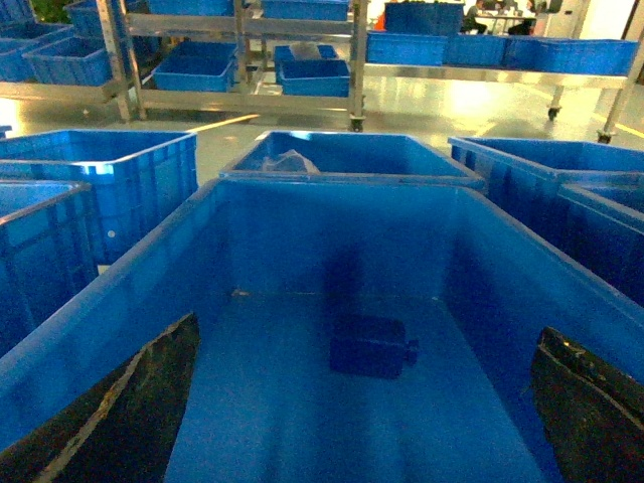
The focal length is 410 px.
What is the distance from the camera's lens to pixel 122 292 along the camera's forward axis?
0.807 ft

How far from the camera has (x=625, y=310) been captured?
0.232 meters

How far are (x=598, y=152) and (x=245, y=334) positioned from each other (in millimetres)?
896

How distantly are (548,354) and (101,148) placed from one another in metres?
1.063

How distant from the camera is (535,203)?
22.75 inches

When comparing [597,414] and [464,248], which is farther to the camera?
[464,248]

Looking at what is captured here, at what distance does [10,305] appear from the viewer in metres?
0.347

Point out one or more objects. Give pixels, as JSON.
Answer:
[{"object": "blue bin", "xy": [332, 231]}]

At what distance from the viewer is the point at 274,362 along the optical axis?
420 mm

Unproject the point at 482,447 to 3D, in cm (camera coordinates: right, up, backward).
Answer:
(12.2, -16.0, -33.0)

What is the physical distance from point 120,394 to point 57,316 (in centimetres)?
16.2

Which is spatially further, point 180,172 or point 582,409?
point 180,172

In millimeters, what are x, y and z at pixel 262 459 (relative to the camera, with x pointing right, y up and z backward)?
(-55, -162, -316)

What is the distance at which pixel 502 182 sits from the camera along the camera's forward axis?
0.684 meters

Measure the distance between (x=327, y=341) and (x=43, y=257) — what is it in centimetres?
29.5

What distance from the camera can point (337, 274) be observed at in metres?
0.539

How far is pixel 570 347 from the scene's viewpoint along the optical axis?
9.0cm

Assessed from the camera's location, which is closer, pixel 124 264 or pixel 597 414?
pixel 597 414
